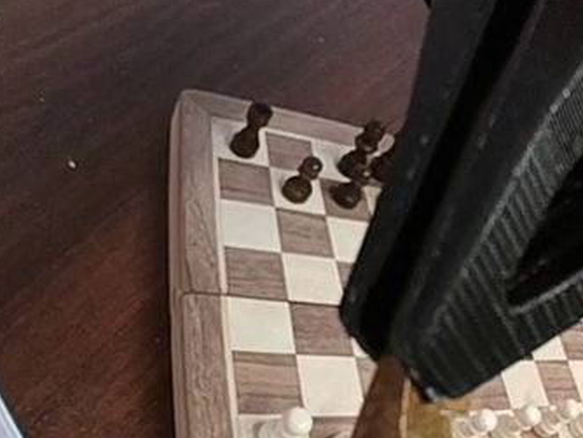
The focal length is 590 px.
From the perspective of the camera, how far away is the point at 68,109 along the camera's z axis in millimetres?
335

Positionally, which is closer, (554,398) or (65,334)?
(65,334)

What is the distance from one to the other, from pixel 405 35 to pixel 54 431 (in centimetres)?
49.3

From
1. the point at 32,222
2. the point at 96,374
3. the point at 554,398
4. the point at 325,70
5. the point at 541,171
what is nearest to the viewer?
the point at 541,171

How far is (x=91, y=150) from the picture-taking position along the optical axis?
323mm

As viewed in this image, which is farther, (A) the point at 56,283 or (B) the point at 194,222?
(B) the point at 194,222

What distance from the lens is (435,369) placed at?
2.97 inches

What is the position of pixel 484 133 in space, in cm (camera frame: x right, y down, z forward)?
(2.7, -1.2, 7.8)

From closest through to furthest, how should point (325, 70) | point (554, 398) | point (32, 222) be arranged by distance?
point (32, 222) < point (554, 398) < point (325, 70)

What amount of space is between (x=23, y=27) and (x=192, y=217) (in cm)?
20.2

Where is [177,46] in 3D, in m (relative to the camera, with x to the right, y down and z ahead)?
(-0.085, -0.125, 0.413)

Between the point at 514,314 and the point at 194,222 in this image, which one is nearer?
the point at 514,314

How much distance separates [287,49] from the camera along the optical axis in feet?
1.526

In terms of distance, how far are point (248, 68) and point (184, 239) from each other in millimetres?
193

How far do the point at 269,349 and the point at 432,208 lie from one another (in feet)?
0.601

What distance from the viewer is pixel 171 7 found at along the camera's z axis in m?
0.440

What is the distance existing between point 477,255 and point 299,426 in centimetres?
16.4

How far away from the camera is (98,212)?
300mm

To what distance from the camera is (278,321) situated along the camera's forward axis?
27.0 centimetres

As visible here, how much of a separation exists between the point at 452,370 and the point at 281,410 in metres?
0.179

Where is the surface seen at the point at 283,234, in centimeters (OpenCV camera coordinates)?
(-0.4, 0.8, 30.5)

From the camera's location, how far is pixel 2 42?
1.135 feet

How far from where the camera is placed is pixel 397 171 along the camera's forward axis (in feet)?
0.301
